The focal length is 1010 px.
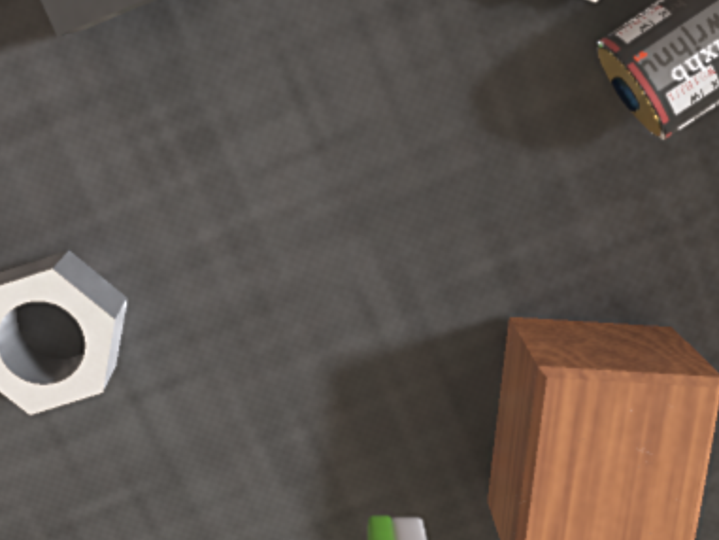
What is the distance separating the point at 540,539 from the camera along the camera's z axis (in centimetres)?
18.6

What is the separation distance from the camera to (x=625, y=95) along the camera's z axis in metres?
0.180

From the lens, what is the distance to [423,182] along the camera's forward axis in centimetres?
19.6

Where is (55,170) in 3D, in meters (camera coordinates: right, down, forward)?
(-0.059, -0.019, 0.192)

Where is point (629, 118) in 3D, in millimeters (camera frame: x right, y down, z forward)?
(51, -29, 195)

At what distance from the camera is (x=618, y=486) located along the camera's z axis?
0.603 feet

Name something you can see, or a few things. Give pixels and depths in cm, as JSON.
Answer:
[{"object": "nut", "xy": [25, 363], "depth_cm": 19.6}, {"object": "block", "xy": [601, 450], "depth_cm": 18.2}]

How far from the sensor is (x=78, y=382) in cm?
19.0

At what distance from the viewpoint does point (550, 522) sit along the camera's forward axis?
185 millimetres

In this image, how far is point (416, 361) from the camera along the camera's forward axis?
0.207 metres

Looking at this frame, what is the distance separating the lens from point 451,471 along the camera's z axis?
21.4 centimetres
